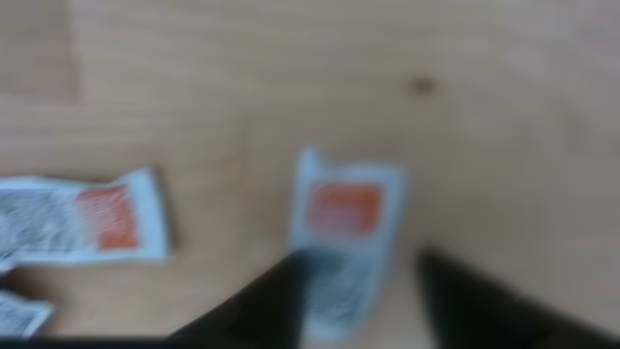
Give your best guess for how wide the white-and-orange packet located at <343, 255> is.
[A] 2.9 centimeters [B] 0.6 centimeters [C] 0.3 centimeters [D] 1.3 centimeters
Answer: [A]
